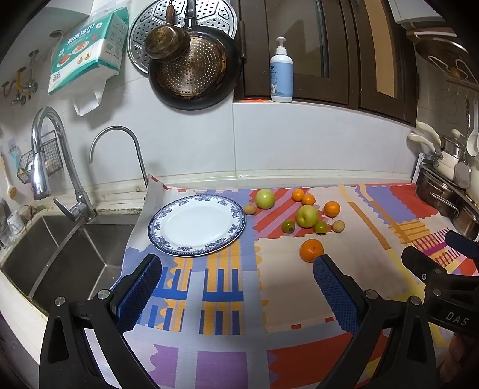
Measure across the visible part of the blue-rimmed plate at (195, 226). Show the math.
Real size ≈ 21.5 cm
Edge pixels: (148, 234), (245, 217)
Size in pixels = √((245 - 148)² + (234 - 217)²) = 98 px
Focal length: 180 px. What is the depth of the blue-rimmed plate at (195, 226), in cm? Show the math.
Depth = focal length × real size / size in pixels = 180 × 21.5 / 98 = 39.5 cm
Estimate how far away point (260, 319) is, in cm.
21.5
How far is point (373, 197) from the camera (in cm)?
46.3
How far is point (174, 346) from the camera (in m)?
0.177
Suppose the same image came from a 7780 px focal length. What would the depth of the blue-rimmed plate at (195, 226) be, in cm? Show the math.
Depth = focal length × real size / size in pixels = 7780 × 21.5 / 98 = 1706.8 cm
